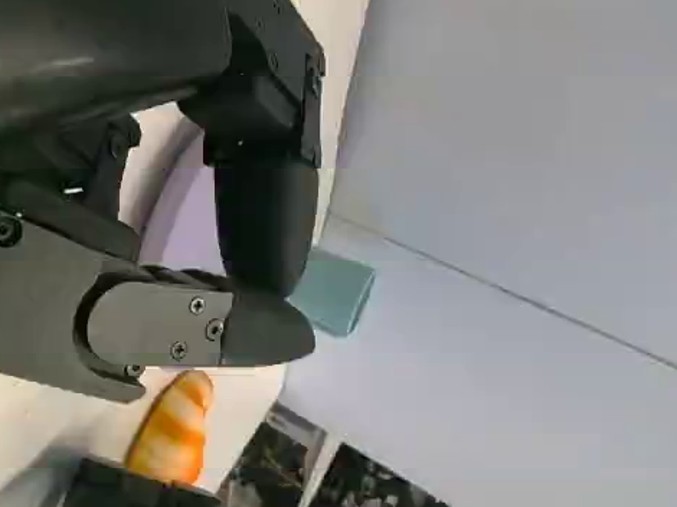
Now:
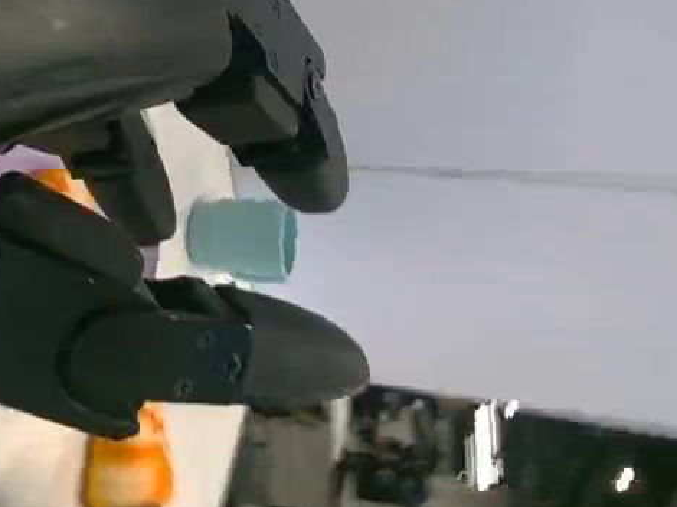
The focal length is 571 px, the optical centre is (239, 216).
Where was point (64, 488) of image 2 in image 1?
[119, 442]
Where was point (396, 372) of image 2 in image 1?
[404, 458]
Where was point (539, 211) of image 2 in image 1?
[598, 364]
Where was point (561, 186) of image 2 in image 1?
[627, 350]
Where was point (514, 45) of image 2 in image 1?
[632, 212]
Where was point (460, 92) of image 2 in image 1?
[565, 234]
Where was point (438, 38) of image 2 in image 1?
[564, 181]
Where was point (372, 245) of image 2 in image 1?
[429, 335]
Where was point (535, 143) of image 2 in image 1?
[617, 303]
